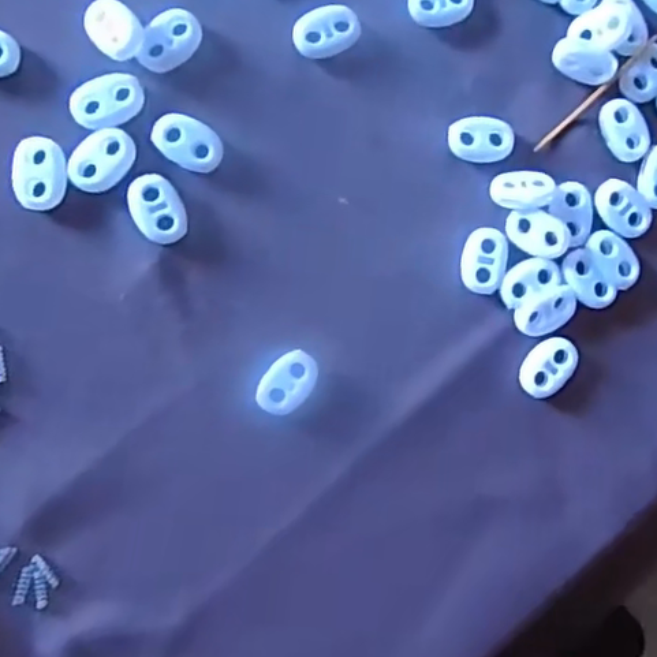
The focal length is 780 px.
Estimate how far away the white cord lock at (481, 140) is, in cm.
27.0
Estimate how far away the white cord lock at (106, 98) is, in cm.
24.8
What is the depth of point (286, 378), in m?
0.26
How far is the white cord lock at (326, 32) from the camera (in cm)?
26.2
